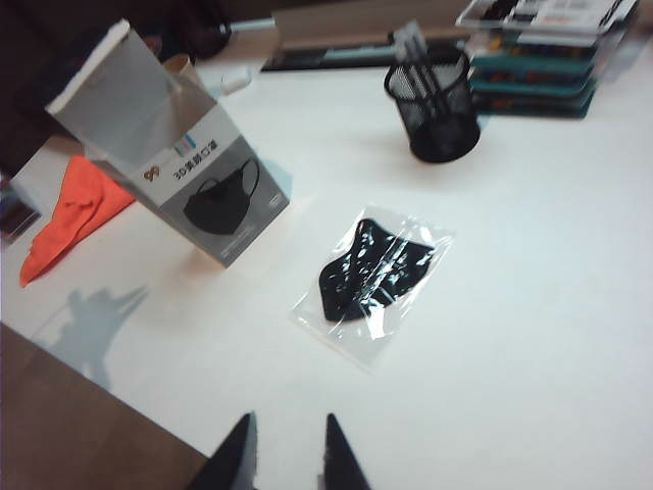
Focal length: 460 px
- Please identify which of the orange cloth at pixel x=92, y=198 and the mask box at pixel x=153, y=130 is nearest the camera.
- That would be the mask box.
